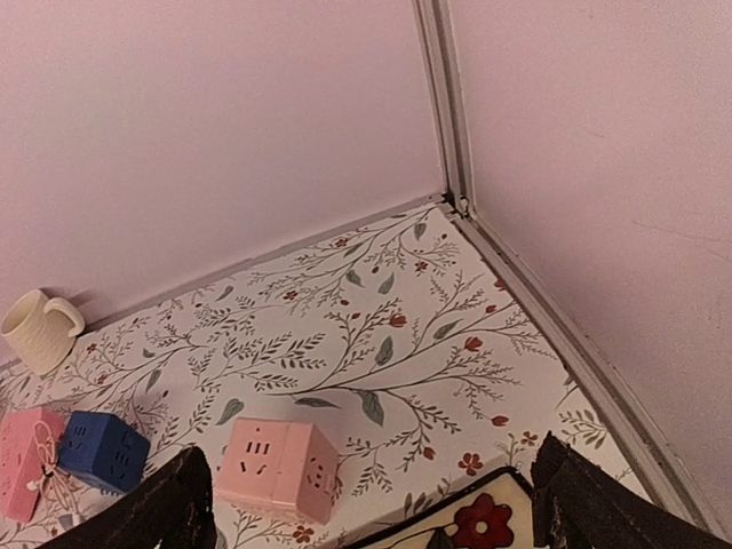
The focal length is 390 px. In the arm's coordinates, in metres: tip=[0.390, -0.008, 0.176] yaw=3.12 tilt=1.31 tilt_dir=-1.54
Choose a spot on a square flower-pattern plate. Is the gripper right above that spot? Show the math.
Square flower-pattern plate: at (475, 520)
Spot straight below the gripper: below the image
Gap right in the image ≈ 0.030 m
Gap up in the image ≈ 0.016 m
Image right, in the arm's axes = (cos(yaw), sin(yaw)) = (cos(3.12), sin(3.12)) = (-1.000, 0.022)
Image up, in the arm's axes = (-sin(yaw), cos(yaw)) = (-0.022, -1.000)
Move = gap right · image right + gap up · image up = 0.030 · (-1.000, 0.022) + 0.016 · (-0.022, -1.000) = (-0.030, -0.015) m
New position = tip + move = (0.390, -0.008) + (-0.030, -0.015) = (0.360, -0.023) m
Distance to move = √((-0.030)² + (-0.015)²) = 0.034 m
Lined up (within 0.02 m)? 0.034 ≥ 0.02, so no
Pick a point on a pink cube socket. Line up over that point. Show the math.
Pink cube socket: at (280, 463)
Spot straight below the gripper: below the image
Gap right in the image ≈ -0.081 m
Gap up in the image ≈ 0.050 m
Image right, in the arm's axes = (cos(yaw), sin(yaw)) = (cos(3.12), sin(3.12)) = (-1.000, 0.022)
Image up, in the arm's axes = (-sin(yaw), cos(yaw)) = (-0.022, -1.000)
Move = gap right · image right + gap up · image up = -0.081 · (-1.000, 0.022) + 0.050 · (-0.022, -1.000) = (0.080, -0.052) m
New position = tip + move = (0.390, -0.008) + (0.080, -0.052) = (0.470, -0.060) m
Distance to move = √(0.080² + (-0.052)²) = 0.095 m
Lined up before moving (within 0.02 m)? 0.095 ≥ 0.02, so no
